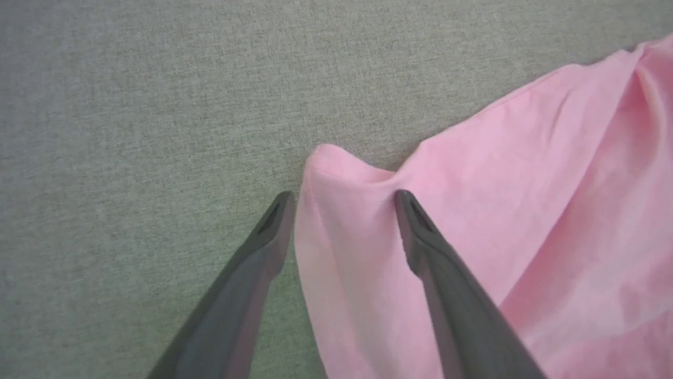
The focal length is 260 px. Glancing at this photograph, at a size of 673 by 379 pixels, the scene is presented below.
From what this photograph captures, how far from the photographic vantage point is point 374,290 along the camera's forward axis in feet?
0.344

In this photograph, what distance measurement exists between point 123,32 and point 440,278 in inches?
6.73

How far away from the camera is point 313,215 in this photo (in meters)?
0.111

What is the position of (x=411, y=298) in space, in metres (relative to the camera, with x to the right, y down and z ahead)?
(0.032, 0.049, 0.106)

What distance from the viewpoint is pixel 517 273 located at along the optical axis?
0.379 ft

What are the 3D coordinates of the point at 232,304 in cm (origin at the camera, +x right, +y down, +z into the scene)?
(-2.6, 3.2, 6.4)

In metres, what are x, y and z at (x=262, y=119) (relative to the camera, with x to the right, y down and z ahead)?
(-0.034, -0.028, 0.121)

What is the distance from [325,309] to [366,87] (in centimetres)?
10.5

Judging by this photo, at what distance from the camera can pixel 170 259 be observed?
0.365 feet

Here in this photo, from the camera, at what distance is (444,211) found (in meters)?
0.115

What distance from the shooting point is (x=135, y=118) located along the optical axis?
0.116 meters

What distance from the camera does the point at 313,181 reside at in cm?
10.8

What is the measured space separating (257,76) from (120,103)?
0.064 m

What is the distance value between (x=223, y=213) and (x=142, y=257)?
40mm

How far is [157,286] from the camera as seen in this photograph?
11.0 cm

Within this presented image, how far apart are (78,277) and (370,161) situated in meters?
0.141

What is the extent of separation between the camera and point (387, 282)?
105 mm

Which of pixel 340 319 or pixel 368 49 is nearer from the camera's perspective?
pixel 340 319

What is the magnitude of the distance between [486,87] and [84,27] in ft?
0.672
